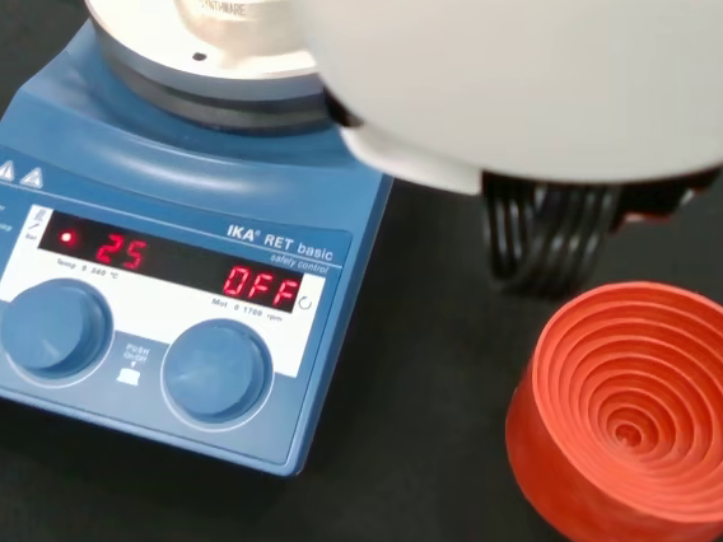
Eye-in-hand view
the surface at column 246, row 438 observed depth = 28.1 cm
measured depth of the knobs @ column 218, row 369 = 27.6 cm
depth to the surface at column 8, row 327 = 28.5 cm
